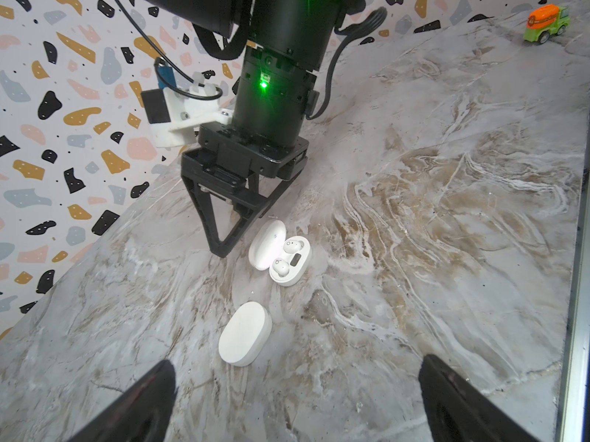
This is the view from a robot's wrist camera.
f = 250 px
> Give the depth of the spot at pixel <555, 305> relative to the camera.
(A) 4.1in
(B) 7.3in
(B)
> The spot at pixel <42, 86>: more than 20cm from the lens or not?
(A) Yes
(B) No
(A)
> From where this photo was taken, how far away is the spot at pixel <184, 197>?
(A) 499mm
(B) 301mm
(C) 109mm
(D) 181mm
(A)
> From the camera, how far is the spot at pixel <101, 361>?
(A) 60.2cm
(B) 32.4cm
(B)
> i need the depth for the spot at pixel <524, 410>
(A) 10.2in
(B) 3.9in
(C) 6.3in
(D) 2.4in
(C)
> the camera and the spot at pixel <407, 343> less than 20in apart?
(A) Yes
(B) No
(A)
